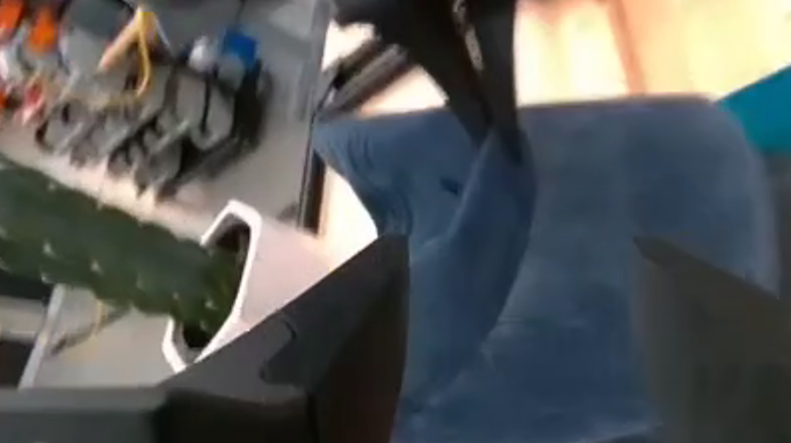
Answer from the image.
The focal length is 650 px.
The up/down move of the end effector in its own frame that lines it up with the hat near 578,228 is 47mm down.
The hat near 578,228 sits 124mm from the gripper's fingertips.
